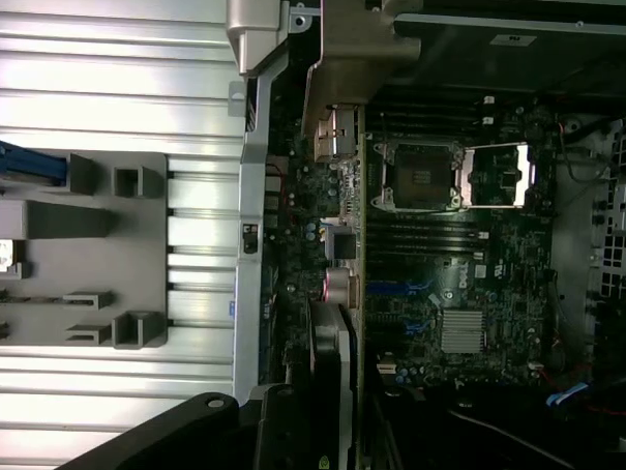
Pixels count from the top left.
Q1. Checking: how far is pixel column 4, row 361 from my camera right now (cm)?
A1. 43 cm

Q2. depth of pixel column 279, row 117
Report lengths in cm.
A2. 42 cm

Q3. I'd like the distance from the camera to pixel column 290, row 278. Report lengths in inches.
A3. 17 in

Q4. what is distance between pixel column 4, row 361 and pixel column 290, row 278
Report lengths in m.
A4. 0.33 m

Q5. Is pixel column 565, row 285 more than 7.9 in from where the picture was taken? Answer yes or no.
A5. Yes

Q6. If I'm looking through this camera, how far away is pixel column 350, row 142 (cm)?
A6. 13 cm

